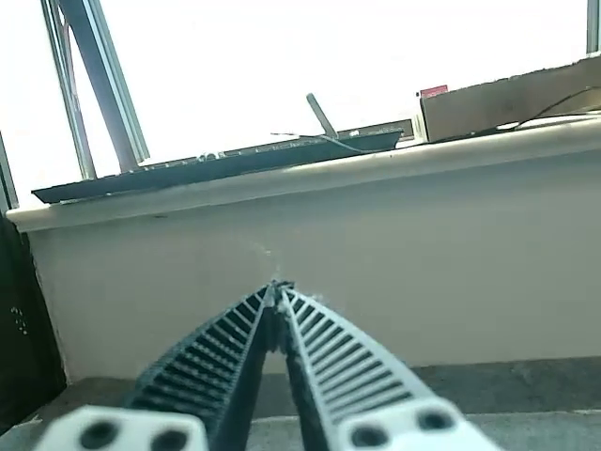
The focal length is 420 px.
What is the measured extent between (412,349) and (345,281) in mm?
117

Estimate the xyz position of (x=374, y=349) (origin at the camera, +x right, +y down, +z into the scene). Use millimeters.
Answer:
(16, 27, 92)

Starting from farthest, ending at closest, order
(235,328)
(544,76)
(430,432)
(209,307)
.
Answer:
(209,307) → (544,76) → (235,328) → (430,432)

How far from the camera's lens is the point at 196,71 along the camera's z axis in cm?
73.1

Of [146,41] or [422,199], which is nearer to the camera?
[422,199]

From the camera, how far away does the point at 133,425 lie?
0.232ft

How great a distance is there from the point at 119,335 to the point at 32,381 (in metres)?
0.13

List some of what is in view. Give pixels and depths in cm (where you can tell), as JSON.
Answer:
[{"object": "dark keyboard-like slab", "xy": [215, 162], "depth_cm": 51.2}, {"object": "bright window", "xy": [283, 66]}, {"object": "deep sill", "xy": [394, 154], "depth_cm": 46.0}]

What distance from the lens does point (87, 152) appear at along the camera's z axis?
27.83 inches

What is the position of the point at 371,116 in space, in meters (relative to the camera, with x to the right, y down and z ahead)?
(0.123, -0.188, 0.742)

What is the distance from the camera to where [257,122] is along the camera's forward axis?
0.73 metres

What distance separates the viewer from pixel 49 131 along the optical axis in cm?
66.7

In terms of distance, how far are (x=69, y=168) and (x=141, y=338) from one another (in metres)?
0.31

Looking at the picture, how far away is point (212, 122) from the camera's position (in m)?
0.75

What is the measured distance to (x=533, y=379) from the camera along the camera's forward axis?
1.508 feet

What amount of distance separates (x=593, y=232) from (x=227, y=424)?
49.7 centimetres

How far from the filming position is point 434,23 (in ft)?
2.30
